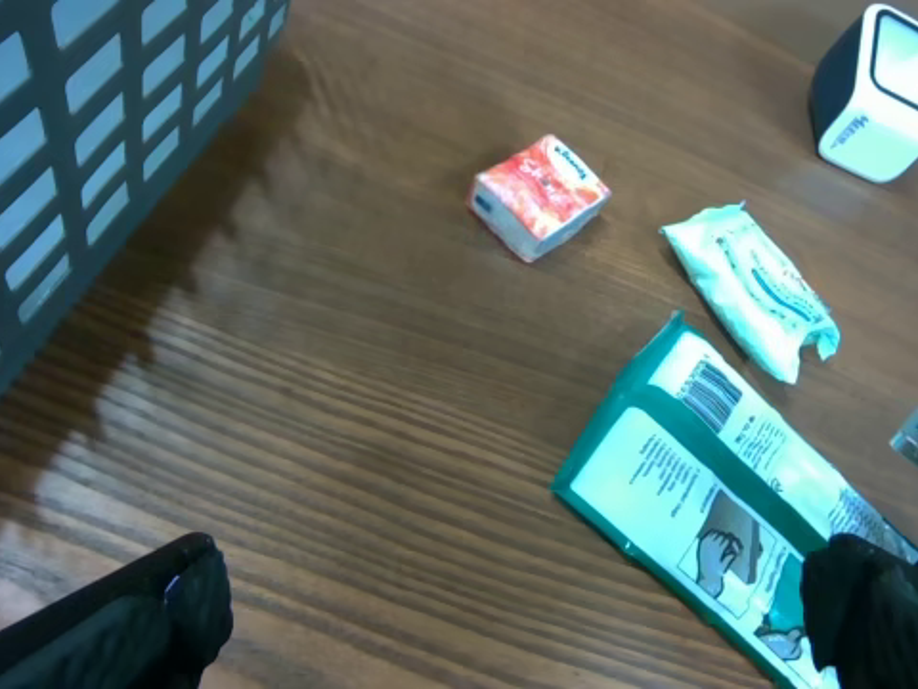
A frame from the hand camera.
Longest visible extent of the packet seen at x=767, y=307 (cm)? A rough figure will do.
11
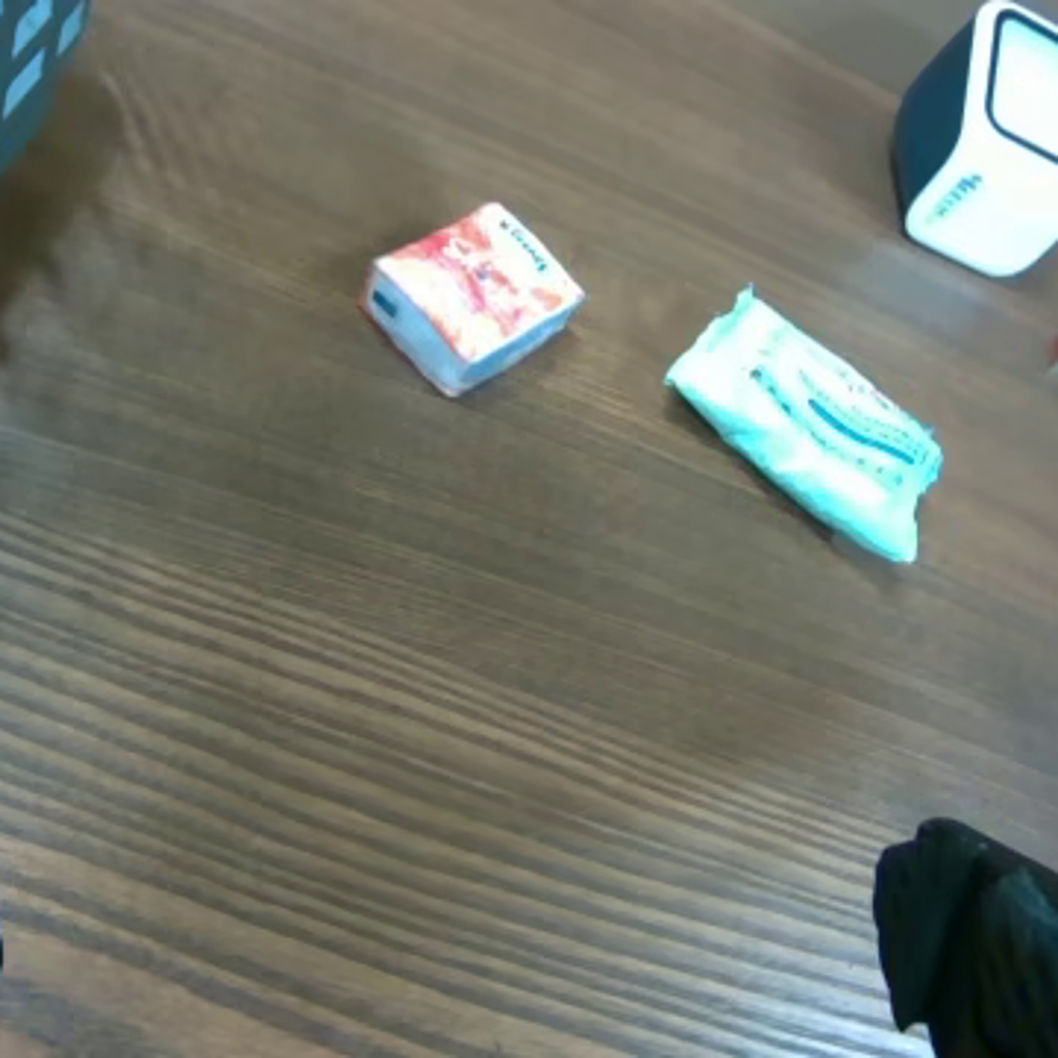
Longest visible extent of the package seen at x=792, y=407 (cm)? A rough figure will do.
11
